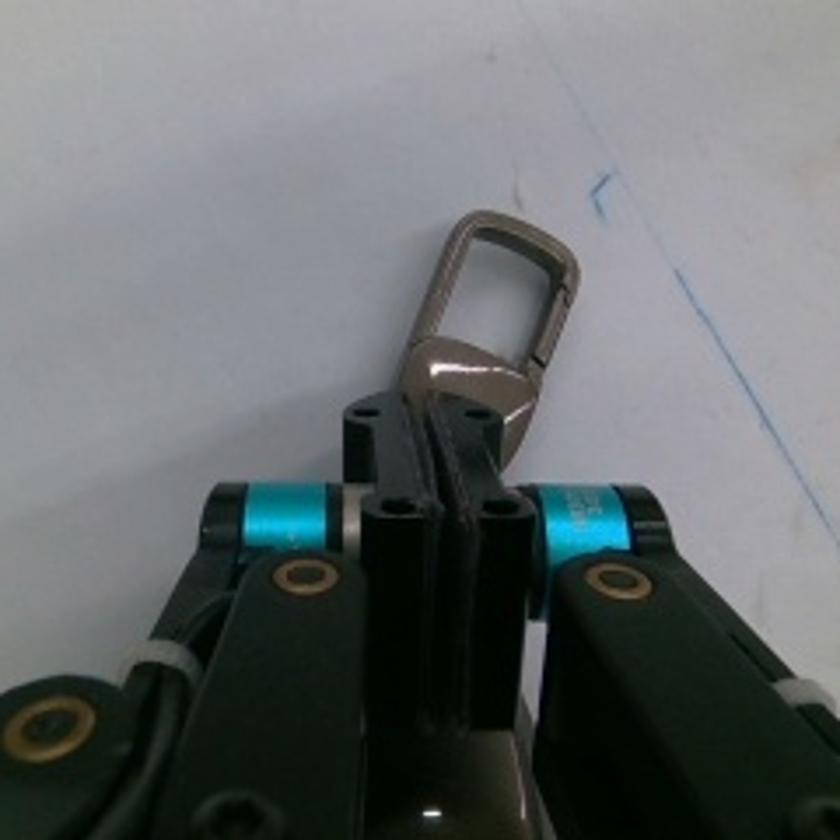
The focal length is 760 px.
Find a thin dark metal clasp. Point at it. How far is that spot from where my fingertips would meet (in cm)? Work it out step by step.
Where the fingertips would meet: pixel (408, 470), depth ≈ 11.4 cm
Thin dark metal clasp: pixel (449, 365), depth ≈ 9.7 cm
Ahead = object depth − fingertip depth = 9.7 − 11.4 = -1.7 cm
Right of the fingertips ≈ 0.4 cm
Down from the fingertips ≈ -1.4 cm
Total distance = √(ahead² + right² + down²) = √((-1.7)² + 0.4² + (-1.4)²) = 2.2 cm
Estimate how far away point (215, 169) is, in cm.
12.5
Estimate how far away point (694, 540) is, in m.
0.118
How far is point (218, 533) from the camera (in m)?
0.086
